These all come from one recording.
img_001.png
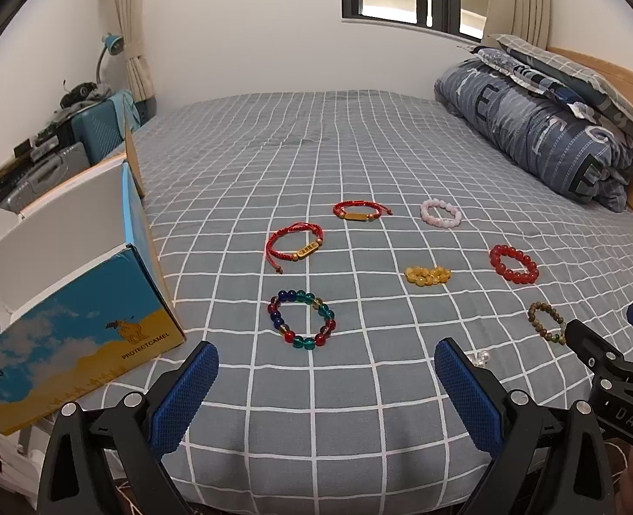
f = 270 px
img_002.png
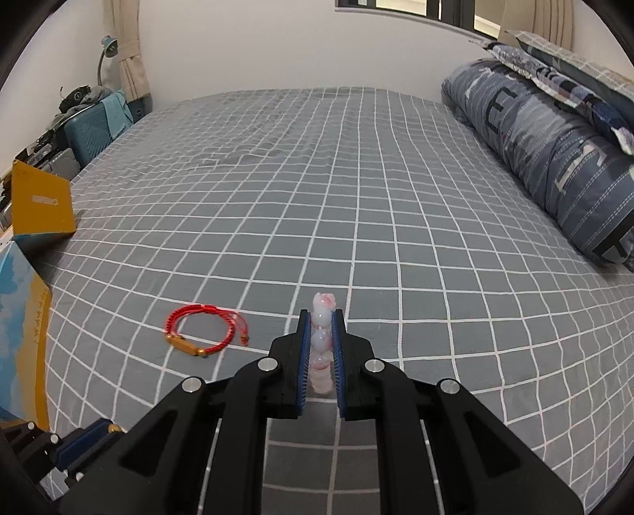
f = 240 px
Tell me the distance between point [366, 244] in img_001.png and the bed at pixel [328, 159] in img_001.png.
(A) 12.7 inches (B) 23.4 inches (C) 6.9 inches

(A)

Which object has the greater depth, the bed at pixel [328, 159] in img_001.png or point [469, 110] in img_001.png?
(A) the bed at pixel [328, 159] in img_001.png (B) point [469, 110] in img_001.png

(B)

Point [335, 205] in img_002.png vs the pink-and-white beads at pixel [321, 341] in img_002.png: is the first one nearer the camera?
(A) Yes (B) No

(B)

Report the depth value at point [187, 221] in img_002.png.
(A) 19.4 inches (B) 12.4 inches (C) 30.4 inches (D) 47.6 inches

(B)

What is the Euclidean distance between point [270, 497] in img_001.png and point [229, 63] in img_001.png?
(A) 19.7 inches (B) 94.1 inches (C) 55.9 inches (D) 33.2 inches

(C)

